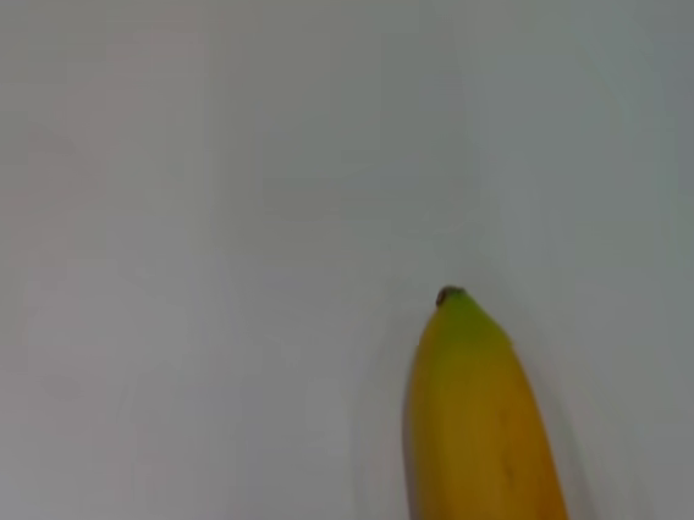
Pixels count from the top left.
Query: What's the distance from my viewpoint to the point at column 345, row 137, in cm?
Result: Approximately 26.4cm.
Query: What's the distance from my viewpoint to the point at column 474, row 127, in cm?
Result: Approximately 26.5cm.
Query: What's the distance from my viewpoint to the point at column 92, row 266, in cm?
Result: Approximately 24.1cm.
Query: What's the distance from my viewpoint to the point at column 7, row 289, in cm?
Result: Approximately 23.7cm.
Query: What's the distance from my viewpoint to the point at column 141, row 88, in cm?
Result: Approximately 27.4cm.
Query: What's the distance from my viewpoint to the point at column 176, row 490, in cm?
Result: Approximately 21.0cm.
